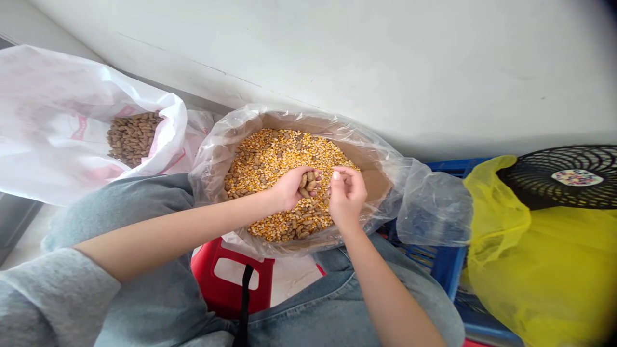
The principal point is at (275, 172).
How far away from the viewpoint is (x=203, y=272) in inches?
16.97

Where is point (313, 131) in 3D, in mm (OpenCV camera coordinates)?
(118, -168, 472)

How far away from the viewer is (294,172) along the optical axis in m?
0.24

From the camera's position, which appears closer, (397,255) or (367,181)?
(397,255)

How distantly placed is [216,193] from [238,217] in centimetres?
19.3

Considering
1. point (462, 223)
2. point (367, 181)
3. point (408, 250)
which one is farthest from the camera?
point (367, 181)

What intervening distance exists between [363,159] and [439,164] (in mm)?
183

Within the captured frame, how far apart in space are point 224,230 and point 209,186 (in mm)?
196

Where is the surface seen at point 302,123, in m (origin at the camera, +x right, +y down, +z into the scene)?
(0.072, -0.173, 0.405)

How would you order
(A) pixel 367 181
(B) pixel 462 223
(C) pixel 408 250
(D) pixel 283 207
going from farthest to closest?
(A) pixel 367 181
(C) pixel 408 250
(B) pixel 462 223
(D) pixel 283 207

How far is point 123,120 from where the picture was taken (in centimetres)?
52.8

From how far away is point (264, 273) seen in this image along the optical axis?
0.53 meters

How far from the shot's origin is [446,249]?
1.065 feet

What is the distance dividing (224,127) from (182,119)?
0.315 feet

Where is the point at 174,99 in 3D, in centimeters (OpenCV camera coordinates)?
(-22.9, -21.9, 34.5)

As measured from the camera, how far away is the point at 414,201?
34.0 centimetres

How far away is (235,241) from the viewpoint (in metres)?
0.39

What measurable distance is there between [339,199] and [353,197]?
0.02 meters

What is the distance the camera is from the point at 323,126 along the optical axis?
1.355 ft

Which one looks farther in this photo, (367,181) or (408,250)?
(367,181)

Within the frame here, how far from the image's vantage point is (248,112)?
361mm

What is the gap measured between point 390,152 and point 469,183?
0.16 meters
